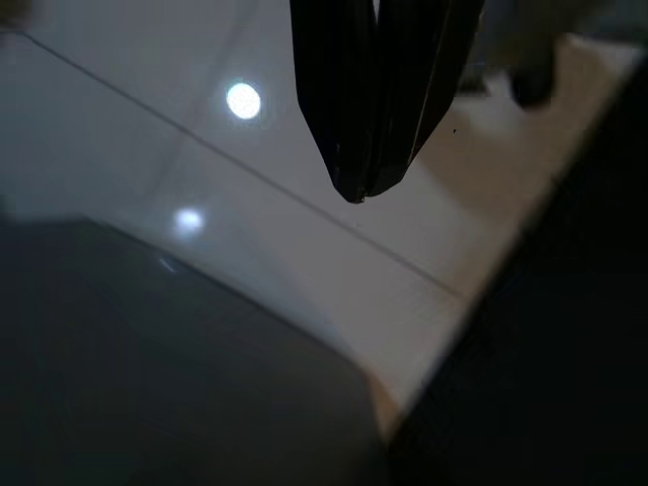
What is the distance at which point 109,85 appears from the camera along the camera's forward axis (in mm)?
713

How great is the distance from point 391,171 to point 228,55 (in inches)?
26.32

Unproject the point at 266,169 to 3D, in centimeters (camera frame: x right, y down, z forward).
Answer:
(-9.8, -13.7, 68.3)

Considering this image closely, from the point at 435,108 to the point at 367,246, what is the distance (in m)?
0.63

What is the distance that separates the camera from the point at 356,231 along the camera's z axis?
0.70m

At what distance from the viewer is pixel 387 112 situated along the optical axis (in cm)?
7.5

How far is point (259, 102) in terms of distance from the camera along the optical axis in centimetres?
66.1

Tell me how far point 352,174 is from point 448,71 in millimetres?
27

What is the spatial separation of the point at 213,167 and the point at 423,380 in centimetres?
54.9

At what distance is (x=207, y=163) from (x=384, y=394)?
534 mm

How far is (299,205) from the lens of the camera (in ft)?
2.26

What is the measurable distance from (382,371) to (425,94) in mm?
734

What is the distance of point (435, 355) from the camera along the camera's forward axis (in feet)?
2.47

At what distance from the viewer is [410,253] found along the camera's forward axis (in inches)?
27.91

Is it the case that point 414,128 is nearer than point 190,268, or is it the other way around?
point 414,128

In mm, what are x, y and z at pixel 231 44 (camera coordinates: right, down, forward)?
(-153, -338, 654)

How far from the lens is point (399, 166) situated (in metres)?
0.09

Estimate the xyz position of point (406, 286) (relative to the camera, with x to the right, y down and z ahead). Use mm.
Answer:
(147, 65, 721)

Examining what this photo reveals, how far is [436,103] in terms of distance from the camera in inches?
2.99
